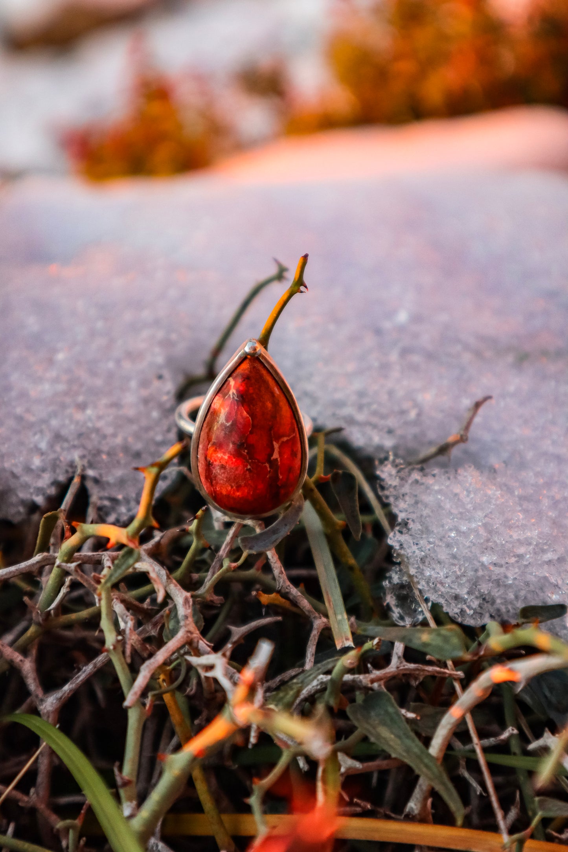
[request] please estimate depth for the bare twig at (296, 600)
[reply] 0.122m
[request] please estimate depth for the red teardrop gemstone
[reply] 0.120m
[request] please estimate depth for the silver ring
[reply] 0.152m
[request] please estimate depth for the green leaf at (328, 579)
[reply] 0.125m
